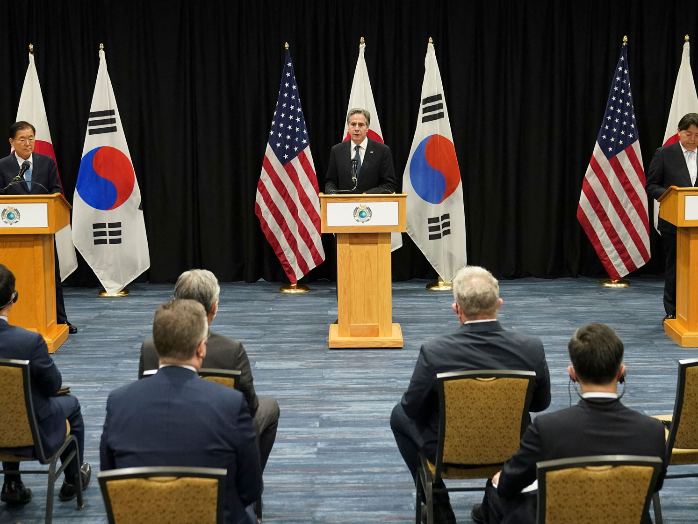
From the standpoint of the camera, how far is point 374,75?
889 cm

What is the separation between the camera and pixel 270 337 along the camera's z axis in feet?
22.0

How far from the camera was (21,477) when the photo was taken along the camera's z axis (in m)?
4.07

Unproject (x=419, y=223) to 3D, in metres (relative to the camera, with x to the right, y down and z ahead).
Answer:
(0.71, -0.39, 8.61)

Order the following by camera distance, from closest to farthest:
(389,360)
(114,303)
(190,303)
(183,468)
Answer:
(183,468)
(190,303)
(389,360)
(114,303)

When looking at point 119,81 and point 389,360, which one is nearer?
point 389,360

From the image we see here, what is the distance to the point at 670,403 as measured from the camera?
4.95 metres

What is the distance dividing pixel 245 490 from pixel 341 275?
3697mm

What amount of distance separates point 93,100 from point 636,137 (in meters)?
5.32

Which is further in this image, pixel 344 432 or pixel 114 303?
pixel 114 303

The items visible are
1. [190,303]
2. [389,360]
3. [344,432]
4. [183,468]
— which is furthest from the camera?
[389,360]

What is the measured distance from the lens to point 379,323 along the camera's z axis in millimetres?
6278

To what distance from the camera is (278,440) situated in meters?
4.52

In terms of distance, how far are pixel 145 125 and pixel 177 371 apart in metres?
6.90

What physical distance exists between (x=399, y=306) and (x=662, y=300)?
2.42 m

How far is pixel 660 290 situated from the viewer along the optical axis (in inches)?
329

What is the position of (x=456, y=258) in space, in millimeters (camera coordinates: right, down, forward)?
(1094, -31, 8668)

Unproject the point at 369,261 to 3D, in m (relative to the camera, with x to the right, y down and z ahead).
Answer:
(0.15, 0.00, 6.13)

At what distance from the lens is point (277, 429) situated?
14.5 ft

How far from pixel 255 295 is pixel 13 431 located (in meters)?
5.21

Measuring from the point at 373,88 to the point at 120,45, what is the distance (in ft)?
8.69

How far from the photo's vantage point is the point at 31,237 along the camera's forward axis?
20.2 feet
